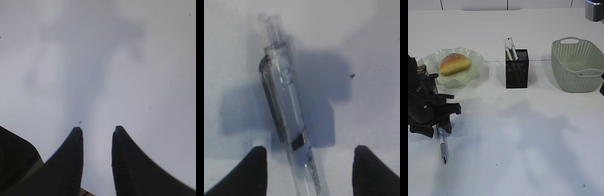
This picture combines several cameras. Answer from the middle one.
Find the gripper displacement, left-right and up-down in the camera view, that aligns it with the pen @ (290, 126). (Unit: centimetres) Use a full sentence. -> Aiming the tool tip at the pen @ (290, 126) without moving forward requires 1.0cm to the left and 1.4cm up.
How far should I advance the hand so its fingertips are level with the pen @ (290, 126)? (Unit: centimetres) Use a full sentence. -> The along-axis distance from the fingertips to the pen @ (290, 126) works out to 1.1cm.
